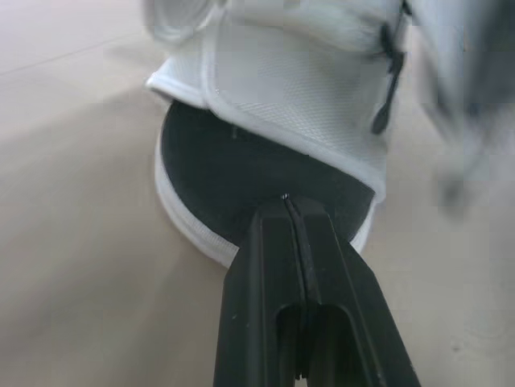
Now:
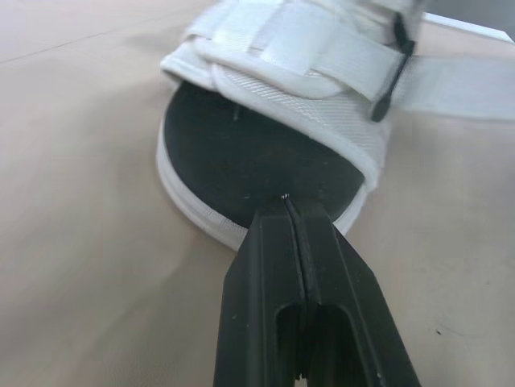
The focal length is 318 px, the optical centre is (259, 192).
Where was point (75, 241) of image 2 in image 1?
[71, 253]
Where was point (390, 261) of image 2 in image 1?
[393, 272]
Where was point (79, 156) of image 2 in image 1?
[76, 164]
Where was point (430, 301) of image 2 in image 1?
[435, 314]
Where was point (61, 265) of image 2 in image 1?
[56, 278]
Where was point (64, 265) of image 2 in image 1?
[59, 278]
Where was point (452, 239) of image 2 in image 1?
[457, 248]
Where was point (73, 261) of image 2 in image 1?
[68, 274]
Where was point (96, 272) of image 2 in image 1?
[92, 286]
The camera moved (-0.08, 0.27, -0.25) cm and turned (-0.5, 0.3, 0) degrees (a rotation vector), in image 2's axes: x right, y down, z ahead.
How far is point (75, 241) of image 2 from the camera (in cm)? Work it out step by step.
Match in image 1: (71, 253)
Lens distortion: small
Corrected for the turn = (71, 253) rotated by (0.5, -0.3, 0) degrees = (69, 250)
Disparity in y = 250 − 241 = 9 px, too small to triangulate
Depth by eye ≈ 11.2 cm
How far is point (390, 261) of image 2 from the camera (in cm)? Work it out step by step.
Match in image 1: (393, 272)
Lens distortion: small
Corrected for the turn = (393, 272) rotated by (0.5, -0.3, 0) degrees = (391, 269)
Disparity in y = 269 − 261 = 8 px, too small to triangulate
Depth by eye ≈ 12.7 cm
